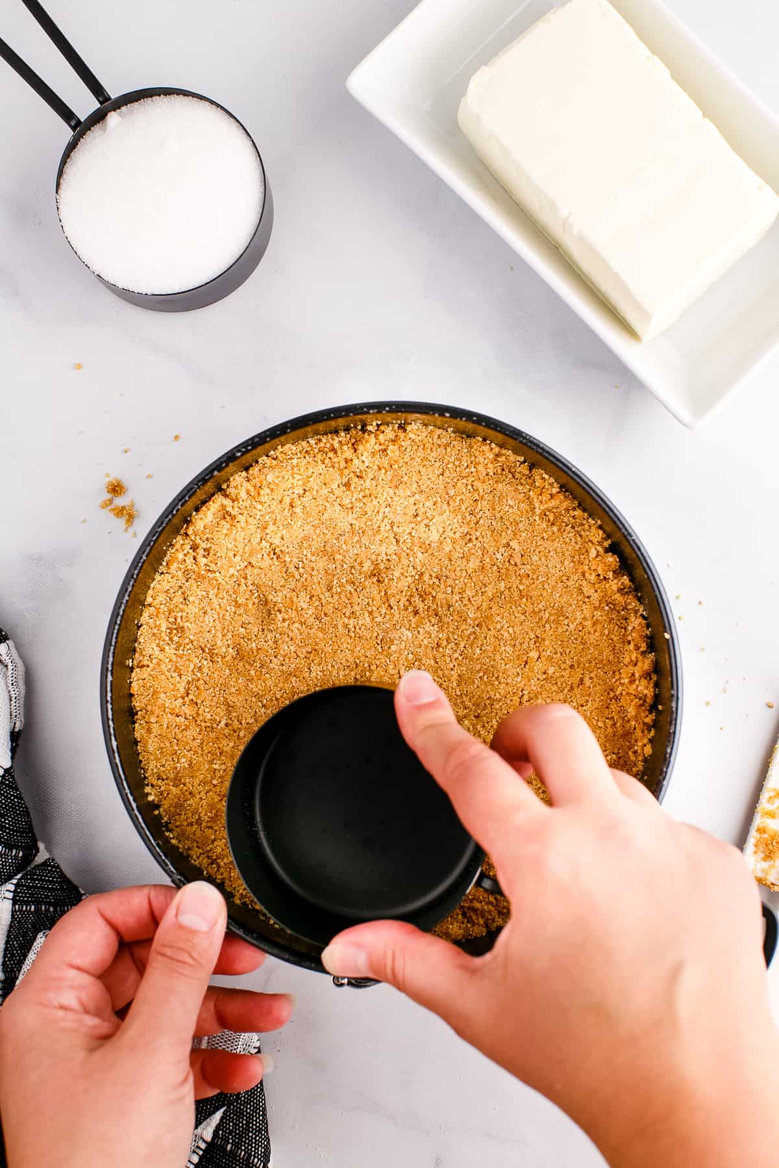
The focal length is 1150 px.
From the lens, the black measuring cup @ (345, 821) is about 40 centimeters away.
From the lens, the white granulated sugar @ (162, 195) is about 42 centimeters away.
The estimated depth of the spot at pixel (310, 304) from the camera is 46 centimeters.
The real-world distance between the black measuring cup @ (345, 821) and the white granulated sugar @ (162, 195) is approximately 23 centimeters.
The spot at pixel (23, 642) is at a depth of 46 centimeters.
